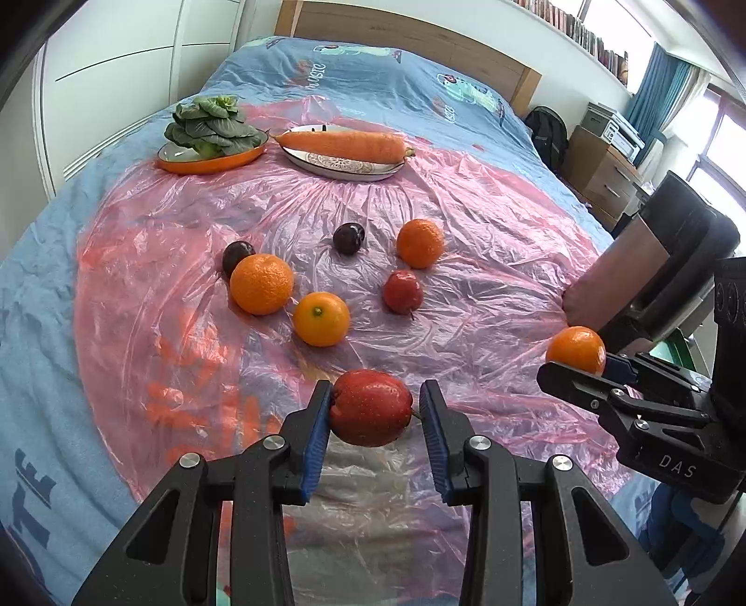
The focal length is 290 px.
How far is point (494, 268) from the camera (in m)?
0.285
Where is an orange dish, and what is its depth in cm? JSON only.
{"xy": [210, 162], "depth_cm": 27.5}
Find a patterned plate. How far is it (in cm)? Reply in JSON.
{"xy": [345, 168], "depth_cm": 34.2}
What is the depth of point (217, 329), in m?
0.163
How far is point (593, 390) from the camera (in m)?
0.106
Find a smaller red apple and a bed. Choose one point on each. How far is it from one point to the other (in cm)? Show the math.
Smaller red apple: pixel (404, 291), depth ≈ 21.3 cm
Bed: pixel (140, 372), depth ≈ 12.7 cm
Gap across the image ≈ 17.1 cm
Depth gap = 21.3 - 12.7 = 8.6 cm
Total distance = sqrt(gap across the image^2 + depth gap^2) = sqrt(17.1^2 + 8.6^2) = 19.1 cm
